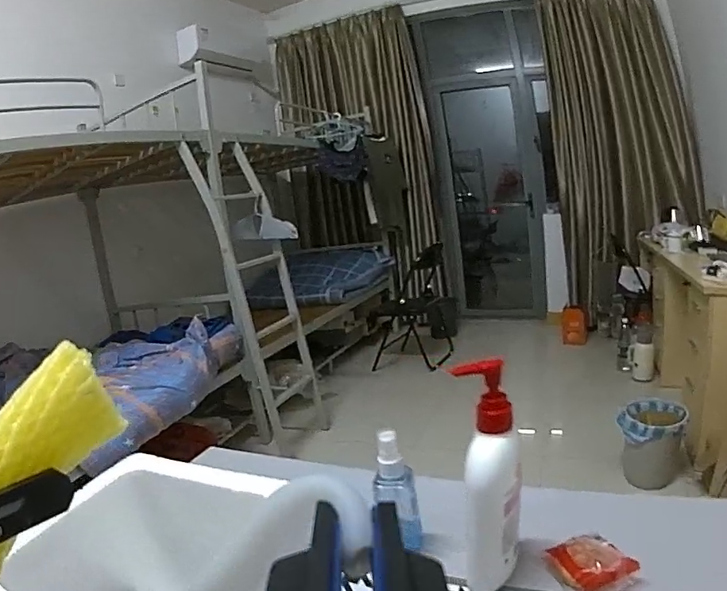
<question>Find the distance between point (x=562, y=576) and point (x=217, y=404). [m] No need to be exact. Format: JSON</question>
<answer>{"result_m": 2.4}</answer>
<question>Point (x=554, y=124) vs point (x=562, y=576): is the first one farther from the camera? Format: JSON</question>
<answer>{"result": true}</answer>
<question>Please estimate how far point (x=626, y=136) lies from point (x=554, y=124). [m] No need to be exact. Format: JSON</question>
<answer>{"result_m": 0.6}</answer>
